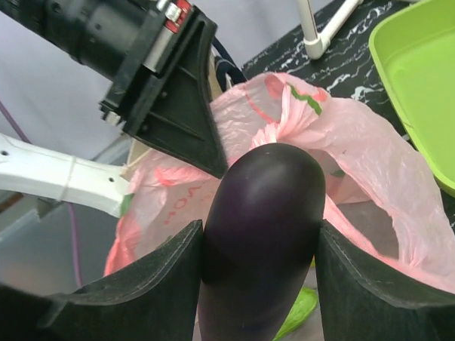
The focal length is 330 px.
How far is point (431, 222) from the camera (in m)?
0.224
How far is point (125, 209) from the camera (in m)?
0.258
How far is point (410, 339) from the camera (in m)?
0.054
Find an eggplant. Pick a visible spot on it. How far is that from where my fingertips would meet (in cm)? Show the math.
Where the fingertips would meet: at (259, 226), depth ≈ 14.9 cm
Eggplant: at (264, 220), depth ≈ 11.8 cm
Ahead = object depth − fingertip depth = 11.8 − 14.9 = -3.1 cm
Right of the fingertips ≈ 0.2 cm
Down from the fingertips ≈ -0.6 cm
Straight-line distance = √(ahead² + right² + down²) = √((-3.1)² + 0.2² + (-0.6)²) = 3.2 cm
